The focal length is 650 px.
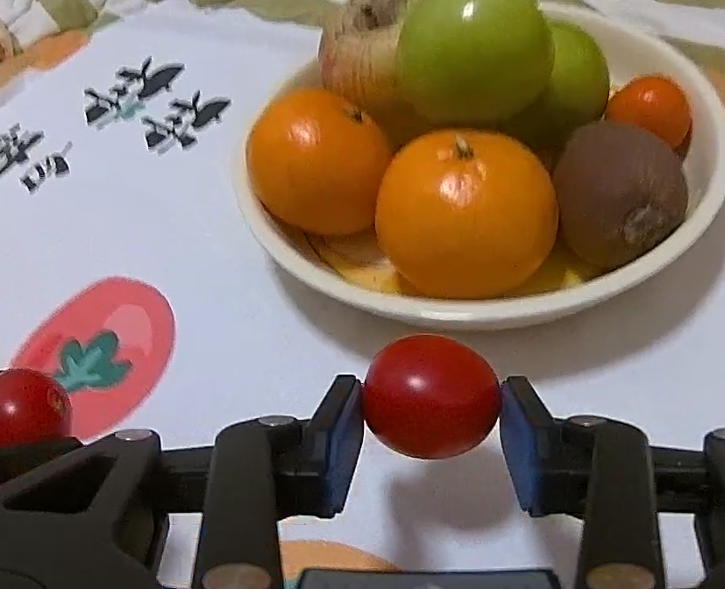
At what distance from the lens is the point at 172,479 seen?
0.322ft

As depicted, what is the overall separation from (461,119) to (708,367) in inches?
4.74

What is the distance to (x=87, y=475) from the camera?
87 millimetres

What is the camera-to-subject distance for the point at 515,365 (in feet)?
0.707

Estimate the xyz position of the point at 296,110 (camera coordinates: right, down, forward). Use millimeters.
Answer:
(-25, -68, 236)

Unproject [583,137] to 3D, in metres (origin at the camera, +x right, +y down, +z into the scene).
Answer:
(0.077, -0.055, 0.216)

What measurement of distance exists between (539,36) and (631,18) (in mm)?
562

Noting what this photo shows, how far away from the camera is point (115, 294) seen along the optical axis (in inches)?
10.88

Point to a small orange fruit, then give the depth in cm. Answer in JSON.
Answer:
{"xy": [653, 110], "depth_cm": 23.1}

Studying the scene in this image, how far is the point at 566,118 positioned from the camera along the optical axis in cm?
24.0

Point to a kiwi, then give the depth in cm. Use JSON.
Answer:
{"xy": [622, 202], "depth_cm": 19.6}

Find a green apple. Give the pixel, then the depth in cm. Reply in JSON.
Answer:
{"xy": [473, 49], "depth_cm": 20.0}

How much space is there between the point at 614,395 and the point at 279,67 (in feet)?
0.897

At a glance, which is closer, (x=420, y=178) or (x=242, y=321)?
(x=420, y=178)

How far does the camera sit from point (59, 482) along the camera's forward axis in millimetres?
83

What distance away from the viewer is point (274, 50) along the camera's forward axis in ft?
1.270

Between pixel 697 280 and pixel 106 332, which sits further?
pixel 106 332

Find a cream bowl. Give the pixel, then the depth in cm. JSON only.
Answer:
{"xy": [710, 172], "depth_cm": 21.1}

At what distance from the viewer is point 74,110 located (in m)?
0.390

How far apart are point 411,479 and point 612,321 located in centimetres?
8.9

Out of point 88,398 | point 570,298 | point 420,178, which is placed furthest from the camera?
point 88,398
